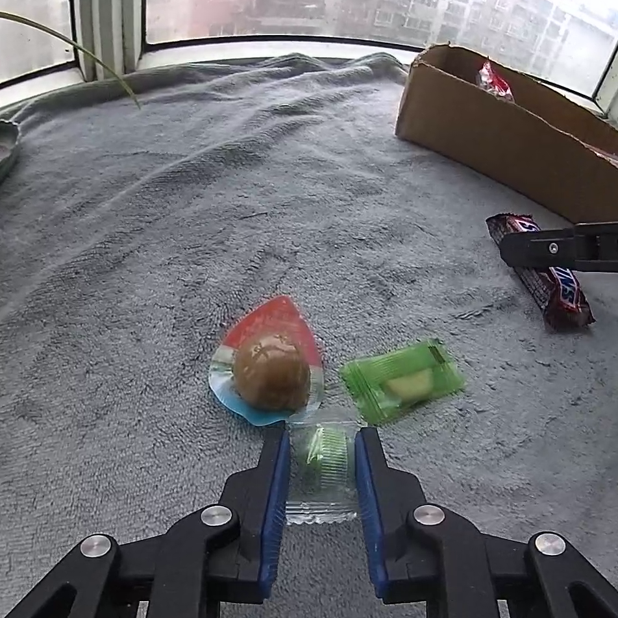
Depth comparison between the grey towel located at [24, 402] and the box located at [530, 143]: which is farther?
The box.

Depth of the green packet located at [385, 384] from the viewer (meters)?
0.142 m.

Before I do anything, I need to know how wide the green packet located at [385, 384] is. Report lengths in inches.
0.9 in.

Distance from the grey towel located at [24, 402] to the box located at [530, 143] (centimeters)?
31.2 cm.

